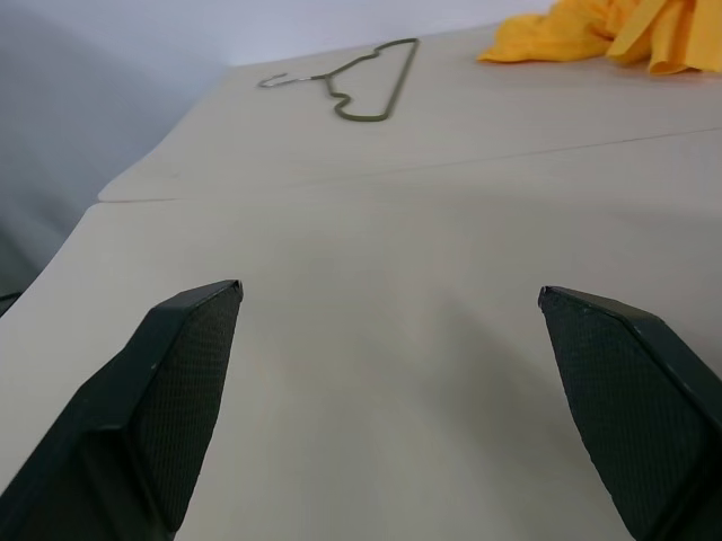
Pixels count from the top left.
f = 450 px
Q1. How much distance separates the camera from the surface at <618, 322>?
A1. 7.4 cm, roughly.

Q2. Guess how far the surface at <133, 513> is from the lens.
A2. Roughly 6.1 cm.

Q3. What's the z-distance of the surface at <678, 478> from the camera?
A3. Approximately 6.0 cm.

